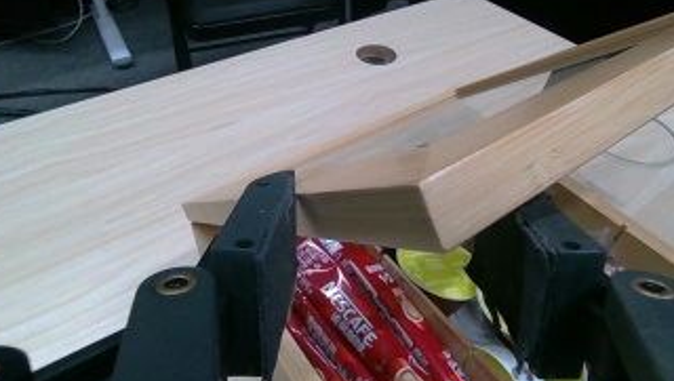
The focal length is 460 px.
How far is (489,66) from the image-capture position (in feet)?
1.801

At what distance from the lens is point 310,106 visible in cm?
47.8

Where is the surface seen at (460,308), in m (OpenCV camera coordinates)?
(0.073, 0.070, 0.268)

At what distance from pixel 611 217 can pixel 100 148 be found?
41.6cm

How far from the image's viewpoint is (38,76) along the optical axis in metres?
1.612

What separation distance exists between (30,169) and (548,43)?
0.608 m

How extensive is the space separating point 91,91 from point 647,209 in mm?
1647

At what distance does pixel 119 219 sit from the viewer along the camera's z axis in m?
0.363

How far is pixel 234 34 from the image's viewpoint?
44.49 inches

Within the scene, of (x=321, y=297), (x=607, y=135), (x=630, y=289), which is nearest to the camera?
(x=630, y=289)

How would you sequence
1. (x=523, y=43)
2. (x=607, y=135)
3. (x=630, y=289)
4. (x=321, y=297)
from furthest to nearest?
(x=523, y=43) → (x=321, y=297) → (x=607, y=135) → (x=630, y=289)

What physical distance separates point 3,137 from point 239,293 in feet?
1.522

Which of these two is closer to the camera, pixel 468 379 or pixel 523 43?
pixel 468 379

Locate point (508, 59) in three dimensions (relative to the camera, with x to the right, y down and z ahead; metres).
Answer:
(0.214, -0.163, 0.561)

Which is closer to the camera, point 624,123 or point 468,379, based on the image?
point 624,123

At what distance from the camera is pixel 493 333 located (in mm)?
257

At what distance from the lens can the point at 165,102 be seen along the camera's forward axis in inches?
18.68

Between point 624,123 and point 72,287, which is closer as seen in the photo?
point 624,123

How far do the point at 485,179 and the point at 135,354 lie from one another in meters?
0.058

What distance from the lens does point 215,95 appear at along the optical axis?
486 mm

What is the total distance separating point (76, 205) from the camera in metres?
0.372

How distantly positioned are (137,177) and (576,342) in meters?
0.388

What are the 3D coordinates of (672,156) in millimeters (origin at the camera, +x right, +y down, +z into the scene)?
(219, -22, 290)
